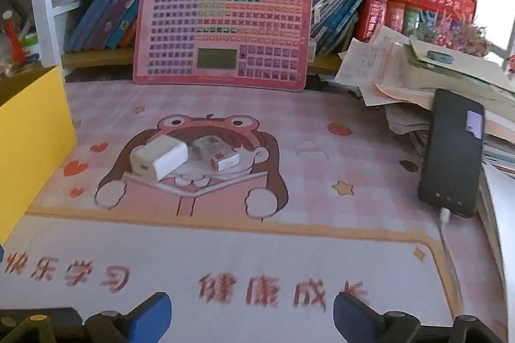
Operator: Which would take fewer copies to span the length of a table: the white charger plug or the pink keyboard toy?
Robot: the pink keyboard toy
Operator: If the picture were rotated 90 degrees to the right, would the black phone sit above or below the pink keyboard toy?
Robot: below
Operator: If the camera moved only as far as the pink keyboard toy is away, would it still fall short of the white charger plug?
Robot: no
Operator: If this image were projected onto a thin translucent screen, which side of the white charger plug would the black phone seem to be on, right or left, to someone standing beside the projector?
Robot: right
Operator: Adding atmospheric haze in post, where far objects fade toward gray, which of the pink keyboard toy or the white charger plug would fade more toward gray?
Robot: the pink keyboard toy
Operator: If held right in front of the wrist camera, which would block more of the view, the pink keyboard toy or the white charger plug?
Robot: the pink keyboard toy
